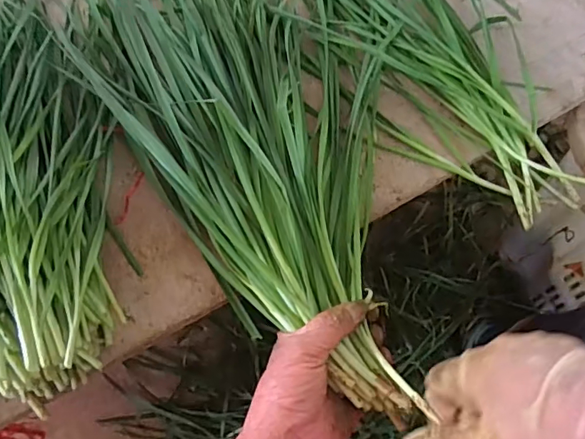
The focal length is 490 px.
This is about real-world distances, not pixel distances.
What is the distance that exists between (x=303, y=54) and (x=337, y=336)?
0.280 metres

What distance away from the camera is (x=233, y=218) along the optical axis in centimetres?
37.2

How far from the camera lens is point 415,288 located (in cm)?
70.5

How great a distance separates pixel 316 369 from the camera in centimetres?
31.1

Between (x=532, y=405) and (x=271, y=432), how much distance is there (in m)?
0.146

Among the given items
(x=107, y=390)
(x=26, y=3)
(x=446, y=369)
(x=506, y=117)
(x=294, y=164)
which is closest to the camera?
(x=446, y=369)

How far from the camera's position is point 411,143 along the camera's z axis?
1.422ft

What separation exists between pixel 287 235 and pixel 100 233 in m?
0.136

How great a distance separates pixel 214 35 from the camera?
47.4 cm

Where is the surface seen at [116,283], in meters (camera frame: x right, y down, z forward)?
(-0.139, 0.050, 0.390)

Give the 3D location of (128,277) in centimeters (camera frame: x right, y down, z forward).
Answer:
(-13.0, 4.6, 39.3)

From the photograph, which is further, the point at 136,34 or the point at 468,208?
the point at 468,208

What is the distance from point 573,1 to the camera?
0.490 meters

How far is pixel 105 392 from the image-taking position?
0.704 m

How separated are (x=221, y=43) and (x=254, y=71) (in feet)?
0.179

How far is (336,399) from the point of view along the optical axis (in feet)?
1.108

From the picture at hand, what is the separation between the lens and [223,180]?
38.3 centimetres

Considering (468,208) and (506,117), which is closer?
(506,117)

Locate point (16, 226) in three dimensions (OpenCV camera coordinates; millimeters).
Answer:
(-190, 5, 337)

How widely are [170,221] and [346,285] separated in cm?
15.8

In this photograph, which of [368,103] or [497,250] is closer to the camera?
[368,103]

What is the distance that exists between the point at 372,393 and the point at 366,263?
0.435 meters

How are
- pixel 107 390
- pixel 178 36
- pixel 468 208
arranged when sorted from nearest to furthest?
pixel 178 36, pixel 107 390, pixel 468 208
